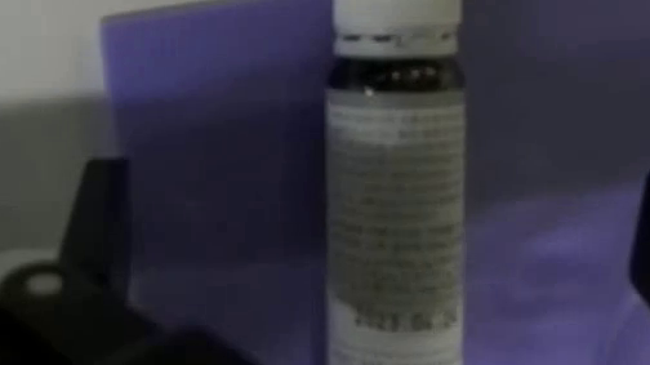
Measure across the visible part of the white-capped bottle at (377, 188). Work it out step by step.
Real size ≈ 2.4 cm
Endpoints: (326, 188), (464, 188)
Apparent size = 464 - 326 = 138 px
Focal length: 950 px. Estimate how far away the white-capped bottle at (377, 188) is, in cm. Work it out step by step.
Distance from the camera = focal length × real size / apparent size = 950 × 2.4 / 138 = 16.5 cm
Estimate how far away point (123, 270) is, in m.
0.138
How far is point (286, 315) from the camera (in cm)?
18.1
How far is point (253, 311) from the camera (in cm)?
17.8
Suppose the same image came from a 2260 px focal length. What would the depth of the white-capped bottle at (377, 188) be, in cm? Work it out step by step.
Distance from the camera = focal length × real size / apparent size = 2260 × 2.4 / 138 = 39.3 cm
